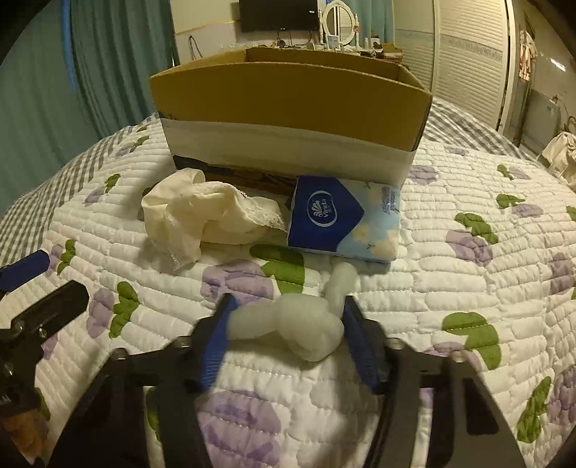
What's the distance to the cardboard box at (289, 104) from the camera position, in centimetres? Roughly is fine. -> 13 centimetres
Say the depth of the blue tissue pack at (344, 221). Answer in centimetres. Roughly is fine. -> 14 centimetres
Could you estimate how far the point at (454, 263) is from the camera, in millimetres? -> 129 millimetres
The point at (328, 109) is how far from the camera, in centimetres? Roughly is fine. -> 12 centimetres
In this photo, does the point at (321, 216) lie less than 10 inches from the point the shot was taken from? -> yep
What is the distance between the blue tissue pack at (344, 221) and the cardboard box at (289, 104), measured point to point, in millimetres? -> 82 millimetres
